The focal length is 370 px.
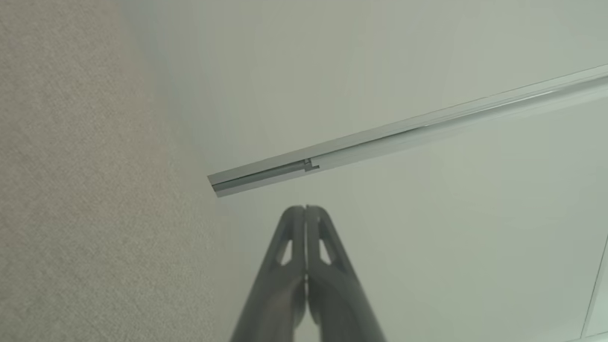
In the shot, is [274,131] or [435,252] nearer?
[274,131]

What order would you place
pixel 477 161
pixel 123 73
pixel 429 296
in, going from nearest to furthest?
pixel 123 73 → pixel 477 161 → pixel 429 296

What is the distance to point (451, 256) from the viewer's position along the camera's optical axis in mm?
1022

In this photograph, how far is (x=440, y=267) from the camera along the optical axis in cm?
104.2

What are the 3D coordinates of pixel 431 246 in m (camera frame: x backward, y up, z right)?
(-0.996, -0.209, 0.355)

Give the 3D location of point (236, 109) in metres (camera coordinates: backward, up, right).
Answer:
(-0.745, 0.125, -0.135)

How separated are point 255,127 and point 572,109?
0.714 m

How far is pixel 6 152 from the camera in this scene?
187mm

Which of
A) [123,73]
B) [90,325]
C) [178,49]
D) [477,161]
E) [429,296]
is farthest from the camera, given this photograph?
[429,296]

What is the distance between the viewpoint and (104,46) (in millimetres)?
318

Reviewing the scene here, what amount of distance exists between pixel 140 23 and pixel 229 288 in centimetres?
49.3

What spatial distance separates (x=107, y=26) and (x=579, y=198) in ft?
3.662

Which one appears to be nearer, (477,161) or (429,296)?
(477,161)

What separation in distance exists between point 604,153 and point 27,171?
3.712 ft

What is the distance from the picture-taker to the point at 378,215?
0.928 metres

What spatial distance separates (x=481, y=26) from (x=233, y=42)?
0.477 meters

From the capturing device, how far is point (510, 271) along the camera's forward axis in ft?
3.499

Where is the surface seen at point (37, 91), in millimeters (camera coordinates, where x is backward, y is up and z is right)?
(-223, 49, -162)

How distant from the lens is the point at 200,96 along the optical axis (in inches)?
28.48

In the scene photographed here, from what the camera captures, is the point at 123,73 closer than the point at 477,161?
Yes

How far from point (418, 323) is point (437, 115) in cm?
72.3

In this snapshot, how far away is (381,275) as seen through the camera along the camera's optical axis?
3.404 ft

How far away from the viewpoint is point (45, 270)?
7.48 inches
